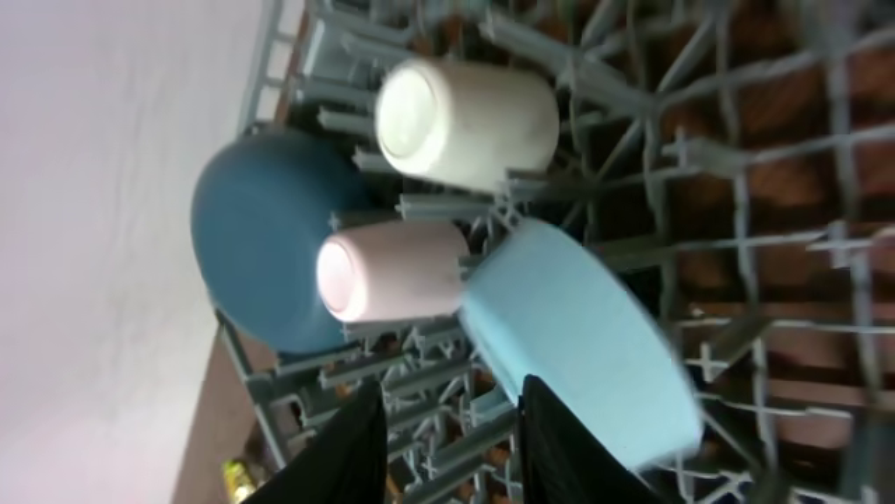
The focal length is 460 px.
Please say distance from gripper finger tip until the light-blue bowl @ (617, 378). Use millimetres.
83
